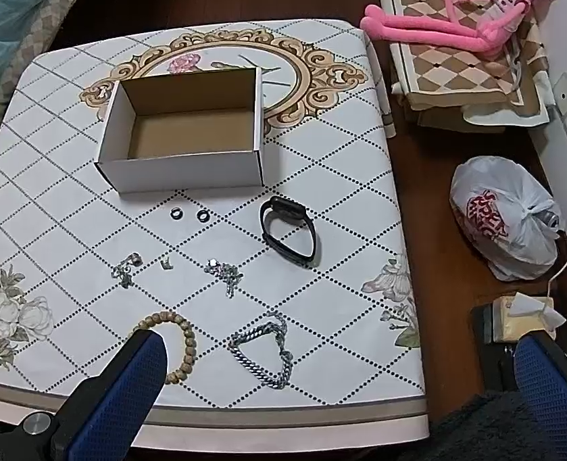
Depth to point (170, 110), please. I need it in cm. A rough figure will do. Return JSON.
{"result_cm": 51}
What is the true 3D distance from point (336, 140) to point (90, 27), in cm? A rough figure will do. Return JSON.
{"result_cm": 127}
farther from camera: point (336, 140) or point (478, 180)? Return JSON.
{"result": "point (478, 180)"}
Figure out whether point (19, 420) or point (177, 2) is nearer the camera. Return JSON.
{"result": "point (19, 420)"}
What distance is there between point (478, 180) and point (170, 110), in cm? A rough figure will do. Return JSON.
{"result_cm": 65}
Find the distance between point (90, 27) and the camera. I need it in cm. A rough figure will do. Return JSON.
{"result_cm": 127}
what depth is point (494, 274) at
I need it in cm. A rough figure will do. Return JSON.
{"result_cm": 85}
